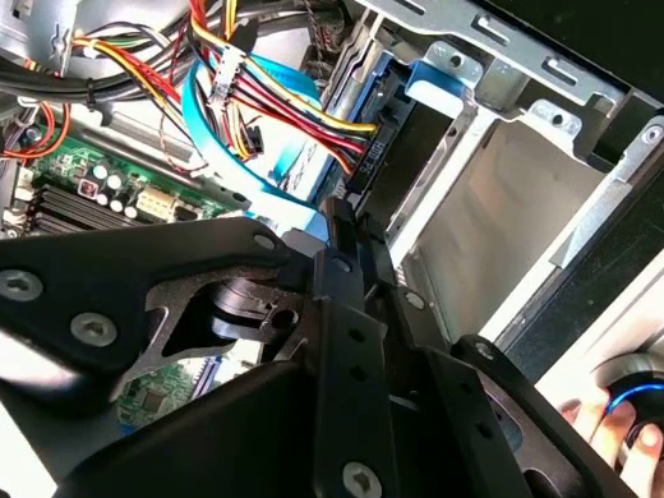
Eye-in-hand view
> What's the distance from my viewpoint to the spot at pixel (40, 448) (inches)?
2.4 inches.
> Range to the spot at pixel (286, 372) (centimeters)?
The spot at pixel (286, 372) sits about 8.8 centimeters away.
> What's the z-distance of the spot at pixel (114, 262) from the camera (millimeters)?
It's roughly 84 millimeters from the lens.
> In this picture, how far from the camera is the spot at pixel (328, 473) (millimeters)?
Maybe 64 millimeters.
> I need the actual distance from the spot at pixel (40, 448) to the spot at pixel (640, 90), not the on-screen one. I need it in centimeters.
Around 15.3 centimeters, point to point.
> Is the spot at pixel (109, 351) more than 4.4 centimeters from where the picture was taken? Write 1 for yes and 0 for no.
1
